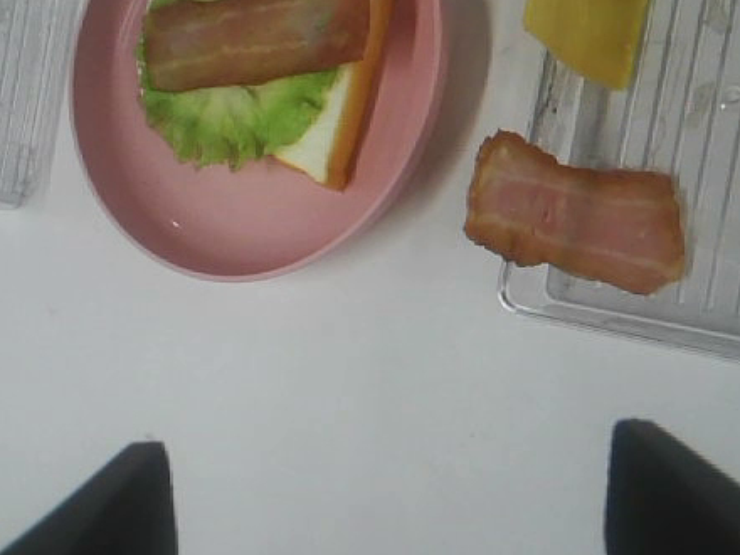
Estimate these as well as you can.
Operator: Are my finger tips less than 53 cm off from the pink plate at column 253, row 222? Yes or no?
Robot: Yes
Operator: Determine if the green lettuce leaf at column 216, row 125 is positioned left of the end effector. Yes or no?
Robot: Yes
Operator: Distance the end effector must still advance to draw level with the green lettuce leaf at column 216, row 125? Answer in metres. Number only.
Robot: 0.302
